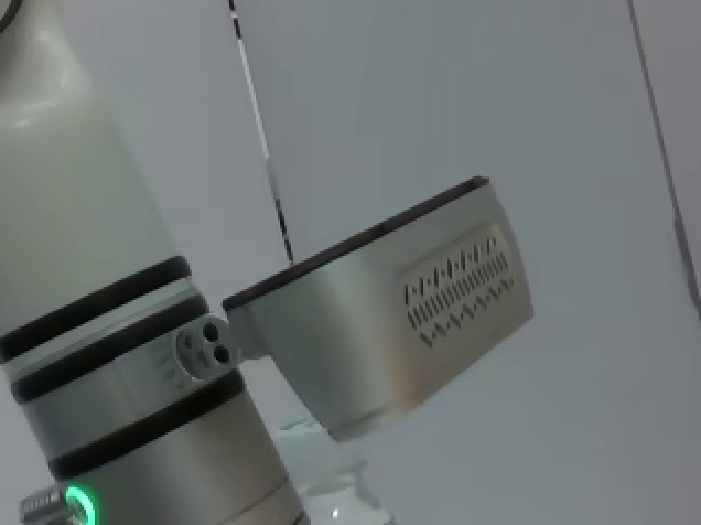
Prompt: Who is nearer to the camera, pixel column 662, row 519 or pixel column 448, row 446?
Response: pixel column 662, row 519

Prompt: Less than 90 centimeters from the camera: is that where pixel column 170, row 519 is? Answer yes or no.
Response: yes

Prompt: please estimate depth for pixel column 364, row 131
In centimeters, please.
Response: about 92.7 centimeters

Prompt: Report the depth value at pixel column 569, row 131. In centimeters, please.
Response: about 75.9 centimeters

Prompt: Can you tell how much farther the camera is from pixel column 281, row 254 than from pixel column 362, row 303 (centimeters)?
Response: about 68.6 centimeters

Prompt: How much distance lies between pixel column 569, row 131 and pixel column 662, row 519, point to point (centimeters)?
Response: about 22.7 centimeters

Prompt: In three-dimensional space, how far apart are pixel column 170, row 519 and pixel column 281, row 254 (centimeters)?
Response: about 68.5 centimeters

